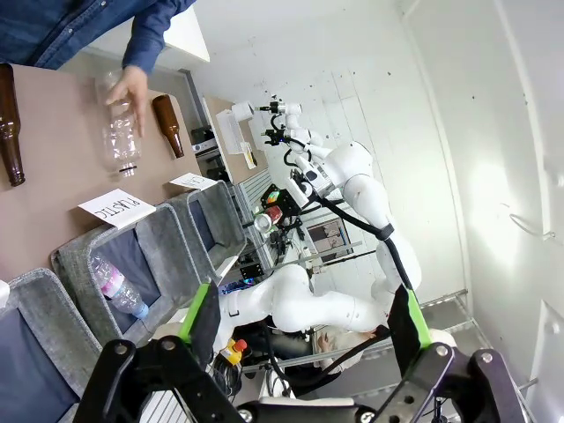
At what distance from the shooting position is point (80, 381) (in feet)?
1.14
